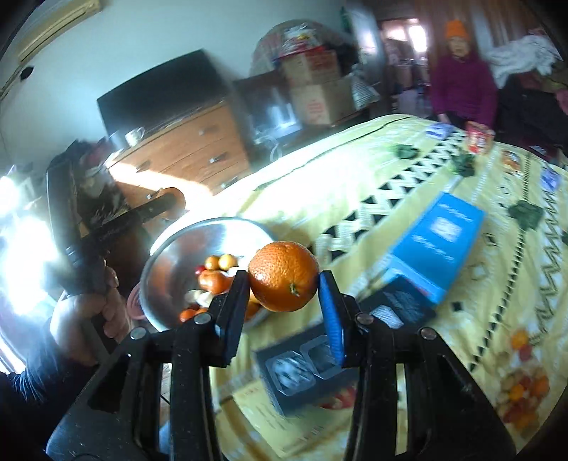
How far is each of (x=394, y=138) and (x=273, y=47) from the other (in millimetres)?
1385

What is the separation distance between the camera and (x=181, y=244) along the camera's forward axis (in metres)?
0.442

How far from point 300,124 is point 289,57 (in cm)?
55.9

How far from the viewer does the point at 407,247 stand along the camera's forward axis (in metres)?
0.218

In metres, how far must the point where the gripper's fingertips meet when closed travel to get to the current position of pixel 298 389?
0.103

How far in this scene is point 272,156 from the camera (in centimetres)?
136.7

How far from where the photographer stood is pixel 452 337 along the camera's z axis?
21.8 cm

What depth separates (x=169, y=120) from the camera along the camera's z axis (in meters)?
1.051

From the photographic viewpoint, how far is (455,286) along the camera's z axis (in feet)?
0.926

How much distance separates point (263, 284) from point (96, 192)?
134.0 cm

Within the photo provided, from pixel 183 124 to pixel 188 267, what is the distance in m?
0.906

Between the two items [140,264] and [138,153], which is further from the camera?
[140,264]

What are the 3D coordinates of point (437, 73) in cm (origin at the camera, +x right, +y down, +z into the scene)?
(89.1, -86.3, 76.0)

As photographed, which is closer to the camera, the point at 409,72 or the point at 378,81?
the point at 378,81

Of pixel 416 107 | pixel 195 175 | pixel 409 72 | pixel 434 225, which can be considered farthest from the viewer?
pixel 409 72

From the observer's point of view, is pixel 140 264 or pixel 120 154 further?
pixel 140 264

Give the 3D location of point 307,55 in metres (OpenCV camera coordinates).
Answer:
(0.194, -1.226, 1.213)

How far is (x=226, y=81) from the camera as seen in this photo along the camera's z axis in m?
1.346

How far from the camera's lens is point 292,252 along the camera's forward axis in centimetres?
10.8

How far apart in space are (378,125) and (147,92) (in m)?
1.364

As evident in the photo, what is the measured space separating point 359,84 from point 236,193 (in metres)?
1.614

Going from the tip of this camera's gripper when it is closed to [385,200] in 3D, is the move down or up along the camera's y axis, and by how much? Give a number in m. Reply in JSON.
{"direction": "up", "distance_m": 0.099}

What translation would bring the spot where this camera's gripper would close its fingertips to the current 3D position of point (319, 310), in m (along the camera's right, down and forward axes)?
(0.061, 0.099, 0.197)

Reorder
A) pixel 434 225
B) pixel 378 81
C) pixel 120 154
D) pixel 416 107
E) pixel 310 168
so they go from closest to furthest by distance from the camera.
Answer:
pixel 434 225 → pixel 310 168 → pixel 120 154 → pixel 378 81 → pixel 416 107

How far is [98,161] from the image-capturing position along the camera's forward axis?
37.86 inches

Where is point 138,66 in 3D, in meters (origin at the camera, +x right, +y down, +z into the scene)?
(-1.001, -1.122, 0.971)

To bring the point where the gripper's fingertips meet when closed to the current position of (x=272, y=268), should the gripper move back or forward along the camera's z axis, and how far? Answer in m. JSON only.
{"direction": "back", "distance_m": 0.025}
